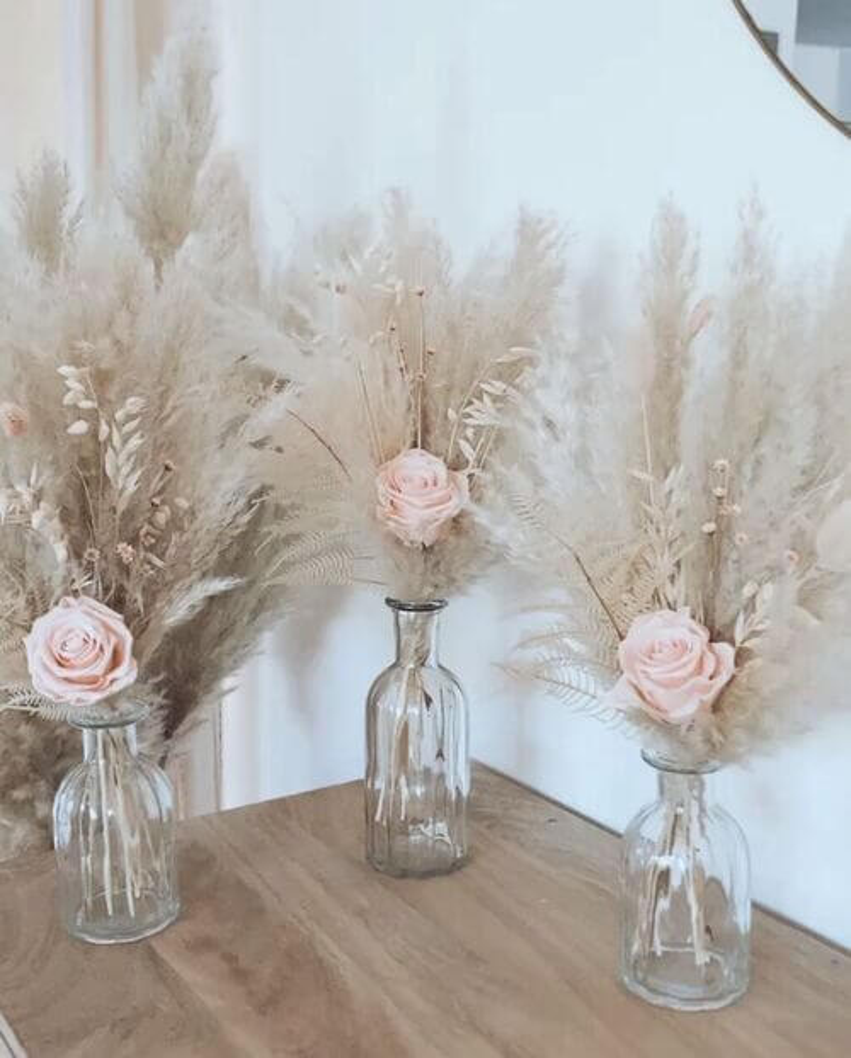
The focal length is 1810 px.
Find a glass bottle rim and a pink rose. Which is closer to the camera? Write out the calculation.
Glass bottle rim: at (109, 715), depth ≈ 103.6 cm
Pink rose: at (671, 667), depth ≈ 88.4 cm
Compare the depths: 88.4 < 103.6
Closer: pink rose
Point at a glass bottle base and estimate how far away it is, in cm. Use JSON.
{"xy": [685, 982], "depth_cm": 96.7}
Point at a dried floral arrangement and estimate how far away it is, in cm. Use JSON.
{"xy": [417, 380], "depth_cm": 106.3}
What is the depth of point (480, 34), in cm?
119.8
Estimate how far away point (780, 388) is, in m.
0.876
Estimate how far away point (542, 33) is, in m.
1.149
